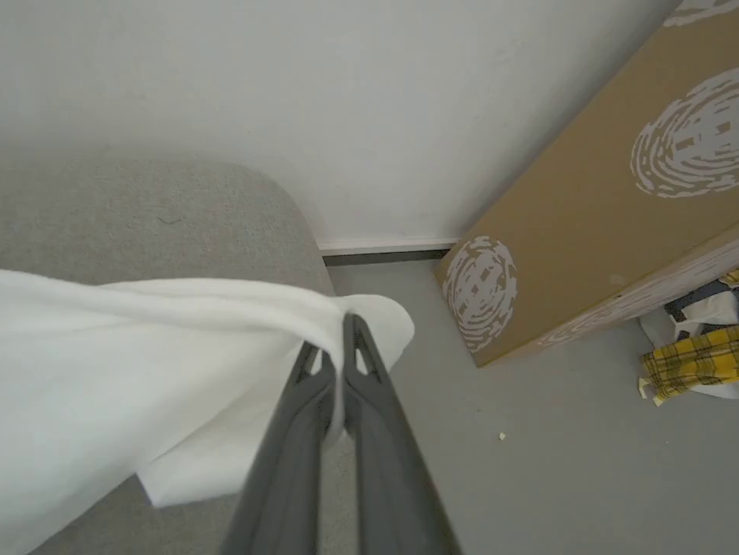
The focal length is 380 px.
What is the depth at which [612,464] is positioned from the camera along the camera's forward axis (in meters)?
0.781

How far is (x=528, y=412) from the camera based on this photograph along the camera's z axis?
2.545ft

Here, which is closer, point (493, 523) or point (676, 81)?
point (676, 81)

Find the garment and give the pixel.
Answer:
[81,370]

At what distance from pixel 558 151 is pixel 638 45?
0.174 m

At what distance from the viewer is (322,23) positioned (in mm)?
382

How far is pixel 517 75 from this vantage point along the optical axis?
527 millimetres

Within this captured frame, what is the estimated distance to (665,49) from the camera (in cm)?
45.4

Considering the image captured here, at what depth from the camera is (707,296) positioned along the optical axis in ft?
2.714

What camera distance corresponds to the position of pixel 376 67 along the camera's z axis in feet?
1.462

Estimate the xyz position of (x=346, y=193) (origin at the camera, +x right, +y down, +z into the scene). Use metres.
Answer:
(-0.040, -0.137, 0.621)

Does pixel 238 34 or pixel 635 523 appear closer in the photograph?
pixel 238 34

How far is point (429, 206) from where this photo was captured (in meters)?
0.737

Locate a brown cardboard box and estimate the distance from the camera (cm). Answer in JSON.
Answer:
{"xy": [619, 193], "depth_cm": 52.1}

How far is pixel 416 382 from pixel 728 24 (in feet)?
2.076

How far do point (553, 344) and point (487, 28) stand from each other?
0.607 m

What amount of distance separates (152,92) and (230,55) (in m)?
0.091

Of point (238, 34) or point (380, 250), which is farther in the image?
point (380, 250)

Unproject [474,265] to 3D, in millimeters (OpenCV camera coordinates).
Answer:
(203, -23, 767)
